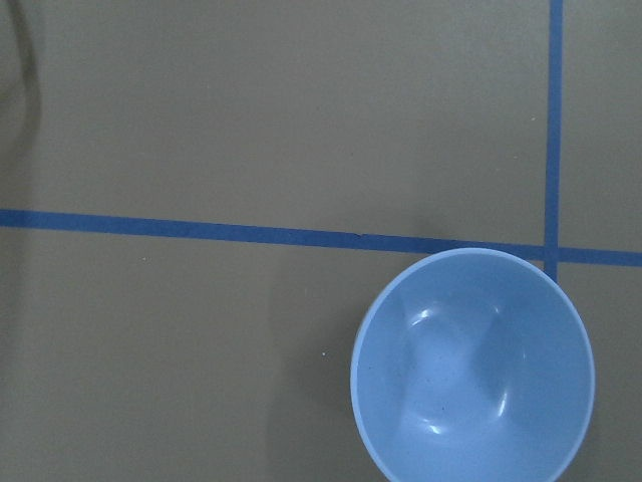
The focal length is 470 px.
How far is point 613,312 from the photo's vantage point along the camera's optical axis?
0.318 metres

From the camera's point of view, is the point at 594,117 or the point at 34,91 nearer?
the point at 34,91

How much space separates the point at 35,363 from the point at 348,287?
0.608 feet

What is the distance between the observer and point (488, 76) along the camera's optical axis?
31.3cm

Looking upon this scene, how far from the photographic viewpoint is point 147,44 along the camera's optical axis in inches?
11.00

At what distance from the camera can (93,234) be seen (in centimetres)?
27.0

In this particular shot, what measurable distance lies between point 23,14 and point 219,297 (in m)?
0.201

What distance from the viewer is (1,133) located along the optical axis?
0.870ft

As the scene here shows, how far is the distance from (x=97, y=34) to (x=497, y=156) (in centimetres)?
26.1

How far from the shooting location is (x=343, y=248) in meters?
0.291

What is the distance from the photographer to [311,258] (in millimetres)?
288

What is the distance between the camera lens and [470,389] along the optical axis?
11.31 inches

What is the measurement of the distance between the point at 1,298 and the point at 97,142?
0.340 ft

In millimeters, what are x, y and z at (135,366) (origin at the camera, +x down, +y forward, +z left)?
(71, 270, 108)

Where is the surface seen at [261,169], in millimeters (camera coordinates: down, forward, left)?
(-45, 286, 37)

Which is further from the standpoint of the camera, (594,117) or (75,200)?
(594,117)

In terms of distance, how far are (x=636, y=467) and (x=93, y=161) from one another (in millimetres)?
403

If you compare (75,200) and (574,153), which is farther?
(574,153)

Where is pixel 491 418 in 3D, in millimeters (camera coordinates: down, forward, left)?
(107, 283, -103)

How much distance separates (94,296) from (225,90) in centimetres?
14.4

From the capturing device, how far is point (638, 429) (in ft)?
1.038
